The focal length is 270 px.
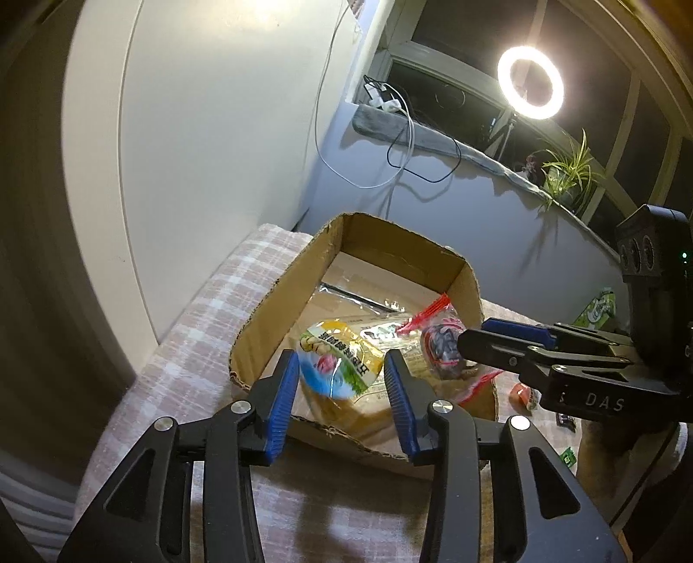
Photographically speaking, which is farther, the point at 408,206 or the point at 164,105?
the point at 408,206

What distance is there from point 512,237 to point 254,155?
746 millimetres

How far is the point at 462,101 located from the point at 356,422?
152.3 cm

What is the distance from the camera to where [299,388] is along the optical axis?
188 mm

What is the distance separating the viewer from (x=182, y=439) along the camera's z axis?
0.061m

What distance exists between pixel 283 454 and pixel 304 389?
2.02 inches

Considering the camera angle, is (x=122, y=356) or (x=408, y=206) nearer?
(x=122, y=356)

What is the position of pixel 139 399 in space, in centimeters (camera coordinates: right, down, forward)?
(-14.5, 8.0, 13.8)

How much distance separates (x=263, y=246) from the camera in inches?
12.39

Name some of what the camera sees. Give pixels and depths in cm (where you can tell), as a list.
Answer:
- open cardboard box (277, 303): 18.9 cm
- green packet (599, 305)

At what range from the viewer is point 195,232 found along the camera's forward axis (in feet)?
0.685

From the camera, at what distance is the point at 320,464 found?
151 mm

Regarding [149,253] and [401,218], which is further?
[401,218]

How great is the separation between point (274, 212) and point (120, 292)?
0.342 metres

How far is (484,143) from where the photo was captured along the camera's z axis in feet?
3.781

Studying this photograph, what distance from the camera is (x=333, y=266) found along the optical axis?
0.313m

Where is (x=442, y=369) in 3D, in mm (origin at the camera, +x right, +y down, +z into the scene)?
(68, 55, 164)

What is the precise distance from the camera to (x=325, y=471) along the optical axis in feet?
0.483
